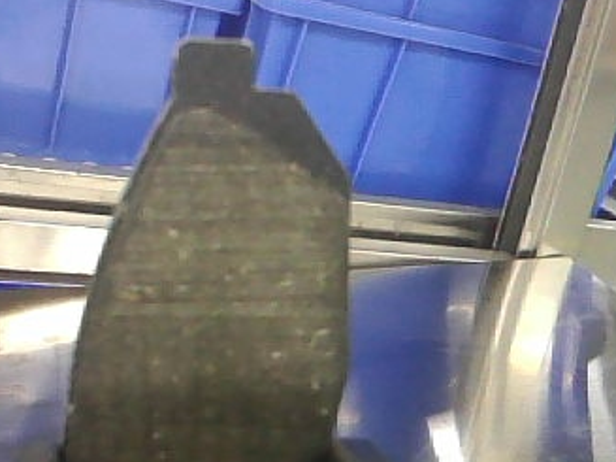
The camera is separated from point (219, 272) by 10.9 centimeters.
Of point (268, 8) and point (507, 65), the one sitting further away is point (507, 65).
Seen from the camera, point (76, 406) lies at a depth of 10.9 centimeters.
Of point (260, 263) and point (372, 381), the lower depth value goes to point (260, 263).
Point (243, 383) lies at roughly 11.0 centimeters from the camera.
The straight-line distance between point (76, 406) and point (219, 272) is 2.4 centimeters.
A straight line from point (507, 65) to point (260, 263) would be 83.5 centimeters long.
